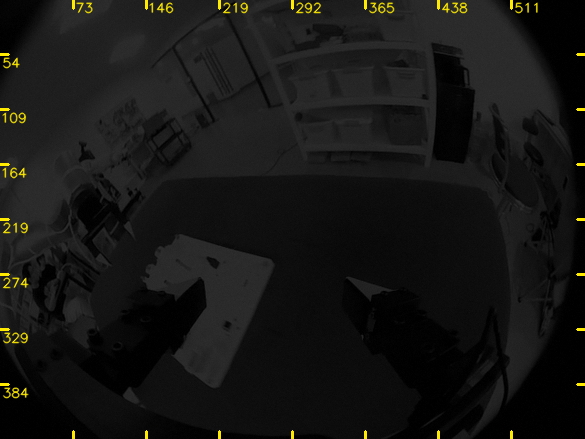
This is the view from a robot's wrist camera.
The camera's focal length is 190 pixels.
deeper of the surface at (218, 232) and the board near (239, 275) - the surface at (218, 232)
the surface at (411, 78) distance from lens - 31 inches
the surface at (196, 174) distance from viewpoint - 86 inches
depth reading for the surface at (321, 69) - 44 inches
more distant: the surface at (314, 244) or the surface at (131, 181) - the surface at (131, 181)
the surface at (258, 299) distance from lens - 12 inches
